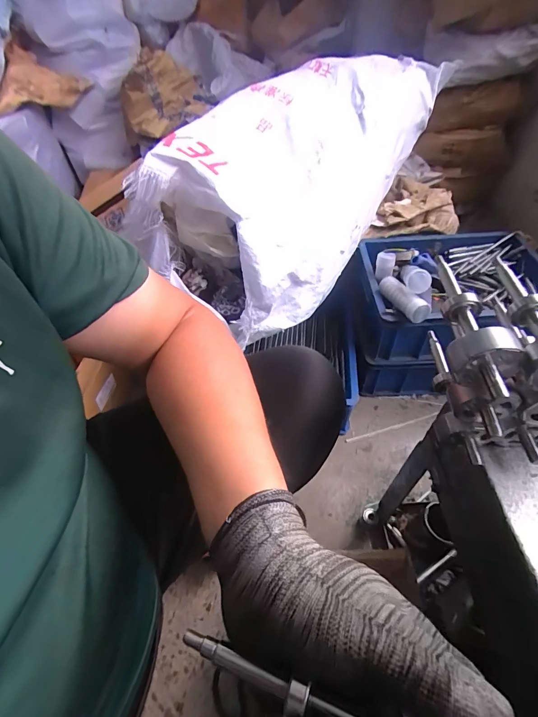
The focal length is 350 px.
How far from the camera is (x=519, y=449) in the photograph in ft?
1.180

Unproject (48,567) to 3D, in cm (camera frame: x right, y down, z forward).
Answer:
(-14.8, 14.1, 23.8)

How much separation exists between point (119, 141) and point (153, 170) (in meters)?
1.062

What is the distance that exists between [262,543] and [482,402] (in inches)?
8.74

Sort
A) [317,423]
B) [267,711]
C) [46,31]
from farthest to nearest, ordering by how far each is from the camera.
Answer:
[46,31] > [267,711] > [317,423]

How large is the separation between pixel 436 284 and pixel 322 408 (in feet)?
1.606

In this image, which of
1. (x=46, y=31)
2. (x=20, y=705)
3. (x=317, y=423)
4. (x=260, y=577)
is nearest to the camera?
(x=260, y=577)

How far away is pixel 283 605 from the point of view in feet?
0.555

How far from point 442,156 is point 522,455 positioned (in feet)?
4.499

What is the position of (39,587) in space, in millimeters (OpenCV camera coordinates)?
(-149, 149, 230)

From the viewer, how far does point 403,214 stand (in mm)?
882

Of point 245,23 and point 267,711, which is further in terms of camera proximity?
point 245,23

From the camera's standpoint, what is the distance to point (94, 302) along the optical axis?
0.267 m

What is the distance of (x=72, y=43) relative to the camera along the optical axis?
3.927 ft

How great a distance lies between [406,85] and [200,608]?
3.841 feet

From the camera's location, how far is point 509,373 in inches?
11.13

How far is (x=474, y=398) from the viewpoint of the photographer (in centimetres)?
30.2

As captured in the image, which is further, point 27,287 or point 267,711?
point 267,711

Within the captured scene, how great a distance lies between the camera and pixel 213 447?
0.859 ft

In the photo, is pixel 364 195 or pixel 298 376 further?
pixel 364 195

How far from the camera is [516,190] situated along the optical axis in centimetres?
129.7

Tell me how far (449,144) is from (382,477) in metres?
1.239

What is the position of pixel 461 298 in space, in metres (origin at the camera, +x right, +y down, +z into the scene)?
(0.165, -0.051, 0.303)
